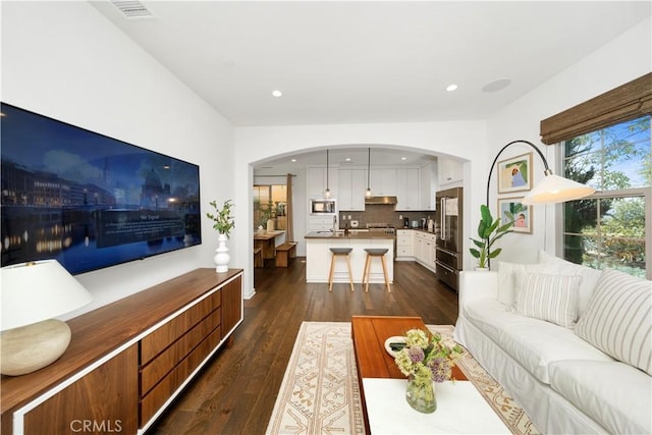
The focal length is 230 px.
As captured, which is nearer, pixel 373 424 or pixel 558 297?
pixel 373 424

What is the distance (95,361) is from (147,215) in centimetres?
112

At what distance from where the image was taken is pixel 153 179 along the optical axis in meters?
1.93

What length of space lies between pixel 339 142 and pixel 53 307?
11.3 ft

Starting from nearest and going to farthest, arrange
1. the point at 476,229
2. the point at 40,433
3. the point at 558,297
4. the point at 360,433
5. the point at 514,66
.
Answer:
1. the point at 40,433
2. the point at 360,433
3. the point at 558,297
4. the point at 514,66
5. the point at 476,229

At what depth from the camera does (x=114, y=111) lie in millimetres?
1744

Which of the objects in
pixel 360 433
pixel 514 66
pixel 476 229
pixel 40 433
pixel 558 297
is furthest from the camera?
pixel 476 229

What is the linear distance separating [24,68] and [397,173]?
6.78m

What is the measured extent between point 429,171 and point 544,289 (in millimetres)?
4916

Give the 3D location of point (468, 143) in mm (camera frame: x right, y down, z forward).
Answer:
(2218, -1161, 3621)

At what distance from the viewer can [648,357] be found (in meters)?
1.22

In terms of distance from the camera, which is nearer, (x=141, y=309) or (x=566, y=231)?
(x=141, y=309)

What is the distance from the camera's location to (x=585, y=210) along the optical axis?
7.50 ft

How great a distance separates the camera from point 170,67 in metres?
2.26

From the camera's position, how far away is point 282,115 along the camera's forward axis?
3359mm

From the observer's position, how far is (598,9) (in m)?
1.64

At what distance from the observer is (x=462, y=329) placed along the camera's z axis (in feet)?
7.88

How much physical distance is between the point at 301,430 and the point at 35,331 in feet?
4.86

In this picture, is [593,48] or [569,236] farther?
[569,236]

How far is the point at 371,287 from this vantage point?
169 inches

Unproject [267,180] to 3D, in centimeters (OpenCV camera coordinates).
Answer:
(-182, -114, 720)

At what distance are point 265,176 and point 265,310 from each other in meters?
4.77

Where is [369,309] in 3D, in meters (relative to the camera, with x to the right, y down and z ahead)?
(0.62, 1.32, 3.33)
